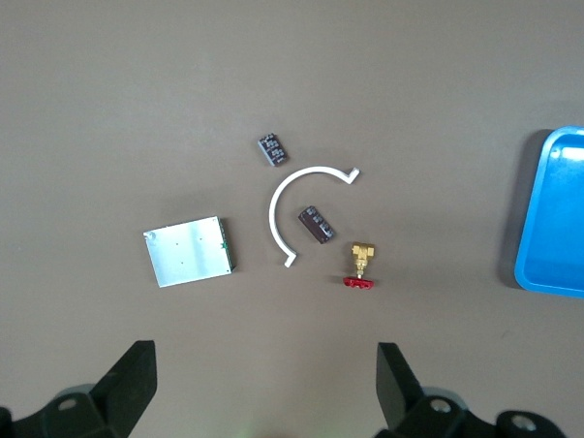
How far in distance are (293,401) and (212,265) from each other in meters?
0.303

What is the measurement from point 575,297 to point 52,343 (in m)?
0.946

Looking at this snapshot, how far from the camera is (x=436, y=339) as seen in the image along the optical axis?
660 millimetres

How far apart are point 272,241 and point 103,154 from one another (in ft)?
1.084

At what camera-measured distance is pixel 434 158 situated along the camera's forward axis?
24.24 inches

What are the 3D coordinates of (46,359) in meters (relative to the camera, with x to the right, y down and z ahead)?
(-0.473, 0.271, 0.710)

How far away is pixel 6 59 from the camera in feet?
2.072

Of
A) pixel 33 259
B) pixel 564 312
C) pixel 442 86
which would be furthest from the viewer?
pixel 33 259

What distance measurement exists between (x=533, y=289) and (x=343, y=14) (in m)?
0.536

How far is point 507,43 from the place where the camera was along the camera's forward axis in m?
0.583

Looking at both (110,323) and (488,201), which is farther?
(110,323)

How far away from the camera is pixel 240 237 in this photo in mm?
654

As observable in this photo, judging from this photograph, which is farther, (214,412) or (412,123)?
(214,412)

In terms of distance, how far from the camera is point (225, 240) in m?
0.624

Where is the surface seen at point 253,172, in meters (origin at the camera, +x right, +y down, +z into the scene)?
(-0.066, -0.078, 0.637)

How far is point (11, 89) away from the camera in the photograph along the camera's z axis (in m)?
0.639

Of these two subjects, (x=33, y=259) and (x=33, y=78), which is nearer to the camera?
(x=33, y=78)

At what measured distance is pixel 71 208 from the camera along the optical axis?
664 mm

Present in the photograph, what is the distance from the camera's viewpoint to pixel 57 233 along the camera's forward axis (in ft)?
2.203

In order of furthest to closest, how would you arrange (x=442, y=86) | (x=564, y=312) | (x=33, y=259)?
1. (x=33, y=259)
2. (x=564, y=312)
3. (x=442, y=86)

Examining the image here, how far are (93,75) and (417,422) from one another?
2.328 feet

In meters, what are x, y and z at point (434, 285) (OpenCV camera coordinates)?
(0.245, 0.115, 0.646)

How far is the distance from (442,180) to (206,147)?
1.300 feet
